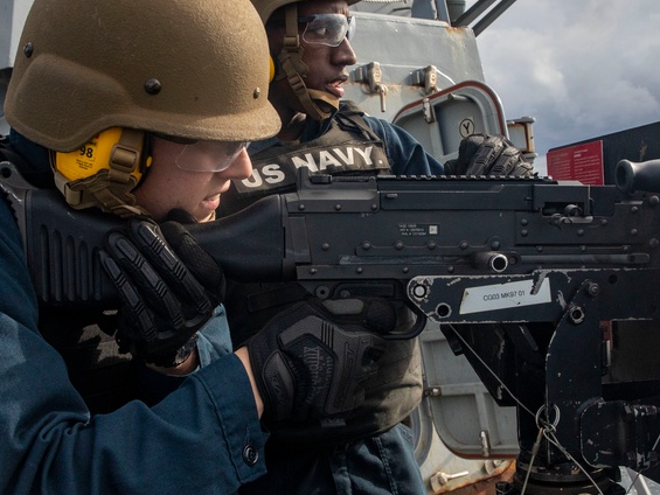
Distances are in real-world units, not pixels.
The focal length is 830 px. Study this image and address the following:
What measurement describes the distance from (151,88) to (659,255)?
1.25m

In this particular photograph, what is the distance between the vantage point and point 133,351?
5.84ft

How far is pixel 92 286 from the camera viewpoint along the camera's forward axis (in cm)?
155

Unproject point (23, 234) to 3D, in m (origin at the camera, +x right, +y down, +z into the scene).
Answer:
(-0.55, -0.02, 1.51)

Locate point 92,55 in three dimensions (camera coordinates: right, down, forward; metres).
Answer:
(-0.42, -0.34, 1.49)

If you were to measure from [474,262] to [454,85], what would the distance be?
2799mm

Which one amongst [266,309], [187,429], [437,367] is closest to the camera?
[187,429]

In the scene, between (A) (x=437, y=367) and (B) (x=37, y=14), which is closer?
(B) (x=37, y=14)

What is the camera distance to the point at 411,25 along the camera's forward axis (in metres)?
5.12

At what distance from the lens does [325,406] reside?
160 centimetres

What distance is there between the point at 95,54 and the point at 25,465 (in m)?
0.71

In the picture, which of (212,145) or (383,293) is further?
(383,293)

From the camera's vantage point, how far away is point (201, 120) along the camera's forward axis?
152cm

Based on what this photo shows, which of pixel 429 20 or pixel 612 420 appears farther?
pixel 429 20

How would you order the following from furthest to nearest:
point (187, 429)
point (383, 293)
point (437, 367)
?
point (437, 367) → point (383, 293) → point (187, 429)

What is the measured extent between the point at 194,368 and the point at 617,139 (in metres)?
1.39

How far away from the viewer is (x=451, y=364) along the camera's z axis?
13.9 feet

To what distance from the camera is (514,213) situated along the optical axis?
77.1 inches

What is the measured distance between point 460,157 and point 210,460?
4.75 ft

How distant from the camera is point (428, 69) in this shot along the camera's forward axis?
4877 mm

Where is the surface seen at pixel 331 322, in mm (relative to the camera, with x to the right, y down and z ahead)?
(3, 147, 1636)

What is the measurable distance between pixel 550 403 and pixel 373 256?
52cm

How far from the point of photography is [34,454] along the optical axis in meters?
1.25
